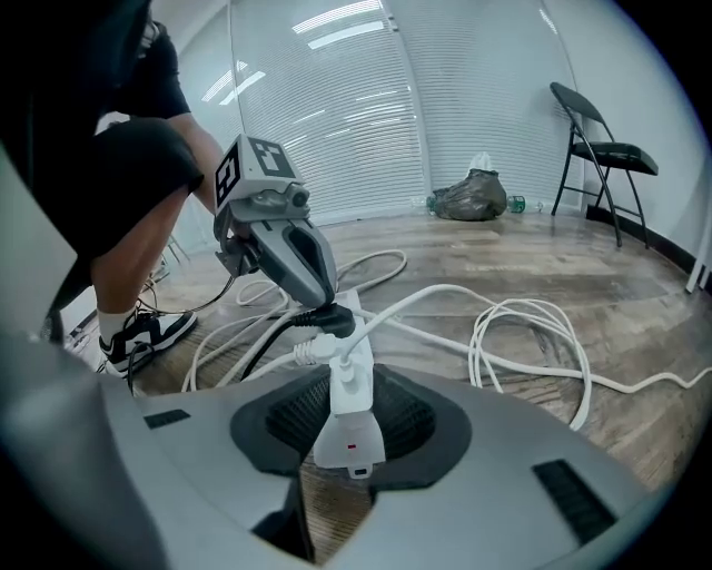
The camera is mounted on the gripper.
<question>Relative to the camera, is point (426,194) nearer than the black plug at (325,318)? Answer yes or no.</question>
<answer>No</answer>
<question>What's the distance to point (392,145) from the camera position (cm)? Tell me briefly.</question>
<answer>Along the camera's viewing axis, point (392,145) is 75.2 cm out.</answer>
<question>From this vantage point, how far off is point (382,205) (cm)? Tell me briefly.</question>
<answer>Point (382,205) sits 94.5 cm from the camera.</answer>
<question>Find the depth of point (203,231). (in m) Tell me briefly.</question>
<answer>The camera sees point (203,231) at a depth of 1.346 m.</answer>
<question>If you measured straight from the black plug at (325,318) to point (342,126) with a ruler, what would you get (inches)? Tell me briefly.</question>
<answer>The segment joining the black plug at (325,318) and point (342,126) has a length of 43.0 in.</answer>
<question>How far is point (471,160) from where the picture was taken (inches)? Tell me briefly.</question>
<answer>The estimated depth of point (471,160) from the camera is 26.6 in.</answer>
